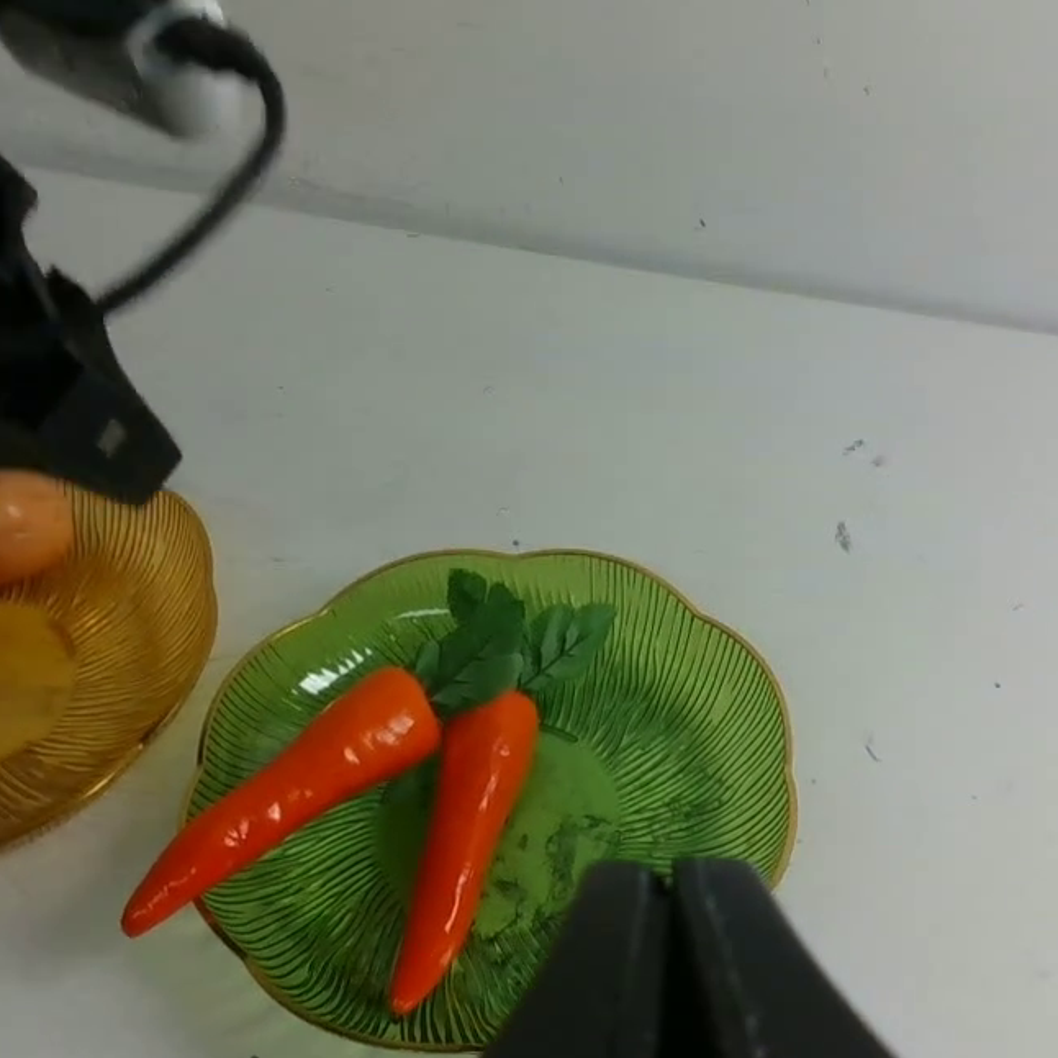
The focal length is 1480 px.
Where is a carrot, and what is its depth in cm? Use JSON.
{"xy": [372, 734], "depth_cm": 60.2}
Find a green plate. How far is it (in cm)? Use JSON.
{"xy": [657, 788], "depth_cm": 64.6}
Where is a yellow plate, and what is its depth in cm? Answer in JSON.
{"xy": [31, 682], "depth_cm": 69.1}
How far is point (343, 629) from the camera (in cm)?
66.5
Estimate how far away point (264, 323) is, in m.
0.883
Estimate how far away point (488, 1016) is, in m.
0.566
